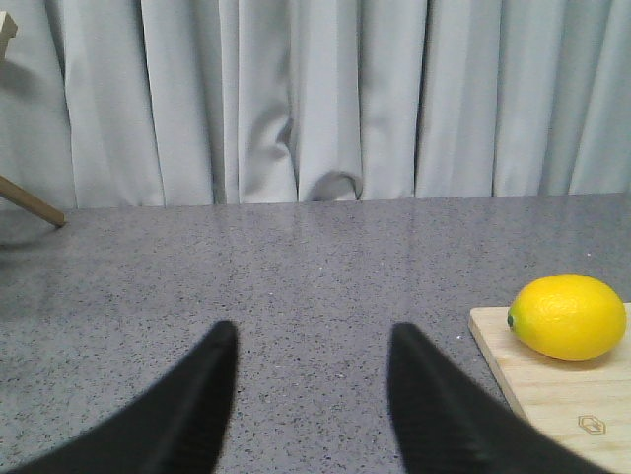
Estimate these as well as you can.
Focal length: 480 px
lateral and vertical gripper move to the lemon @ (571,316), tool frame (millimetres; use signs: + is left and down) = -191, 123
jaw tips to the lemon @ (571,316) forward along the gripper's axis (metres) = 0.212
